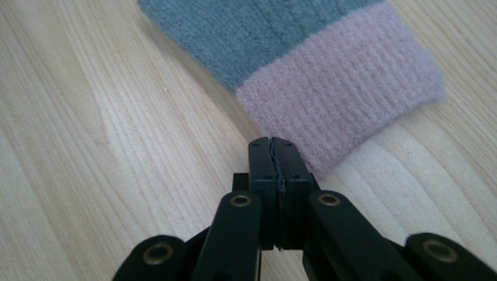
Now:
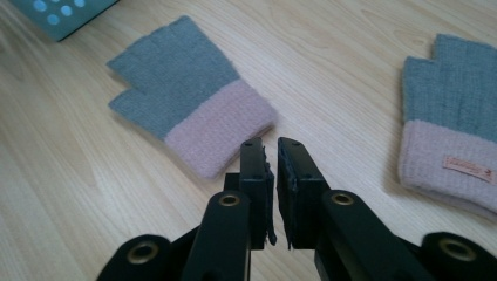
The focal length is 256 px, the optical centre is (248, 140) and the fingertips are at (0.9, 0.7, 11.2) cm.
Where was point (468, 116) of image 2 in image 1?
out of view
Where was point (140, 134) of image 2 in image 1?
[185, 66]
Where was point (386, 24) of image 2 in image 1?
out of view
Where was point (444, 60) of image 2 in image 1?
out of view
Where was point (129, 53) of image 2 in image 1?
out of view
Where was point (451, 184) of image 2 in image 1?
out of view
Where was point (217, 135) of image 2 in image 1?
[336, 103]
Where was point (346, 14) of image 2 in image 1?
out of view
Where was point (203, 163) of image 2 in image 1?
[306, 151]
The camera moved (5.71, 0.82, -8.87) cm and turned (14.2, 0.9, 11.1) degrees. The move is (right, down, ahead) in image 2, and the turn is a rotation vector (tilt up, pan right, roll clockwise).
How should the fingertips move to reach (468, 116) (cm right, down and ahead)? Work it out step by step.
Same point in image 1: out of view, so can't triangulate
Depth by eye ≈ 19.3 cm
Right of the camera ≈ 16.8 cm
Down from the camera ≈ -1.8 cm
Offset = (right, down, depth) − fingertips = (16.8, -1.8, 19.3) − (0.9, 0.7, 11.2) = (15.9, -2.5, 8.1) cm
If I closed now, would that point be between the fingertips? no
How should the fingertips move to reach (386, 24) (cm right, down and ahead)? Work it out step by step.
Same point in image 1: out of view, so can't triangulate
Depth by eye ≈ 24.8 cm
Right of the camera ≈ 13.5 cm
Down from the camera ≈ -11.4 cm
Offset = (right, down, depth) − fingertips = (13.5, -11.4, 24.8) − (0.9, 0.7, 11.2) = (12.6, -12.1, 13.6) cm
If I closed now, would that point be between the fingertips? no
